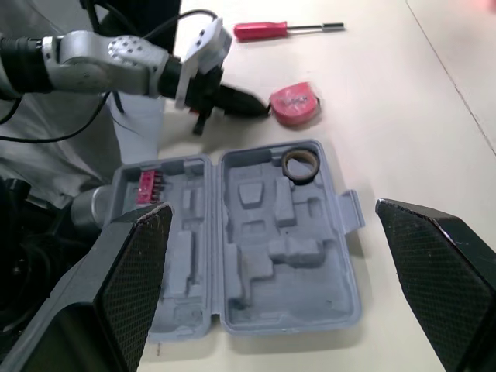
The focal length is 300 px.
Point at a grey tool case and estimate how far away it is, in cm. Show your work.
Position in the image: (257, 256)
Opposite edges: (227, 152), (249, 335)
Apparent span = √((249 − 227)² + (335 − 152)²) = 184 px
Physical span ≈ 19.5 cm
Depth = focal length × physical span / apparent span = 300 × 19.5 / 184 = 31.8 cm
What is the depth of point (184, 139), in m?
0.40
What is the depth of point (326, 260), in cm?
28.9
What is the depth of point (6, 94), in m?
0.34
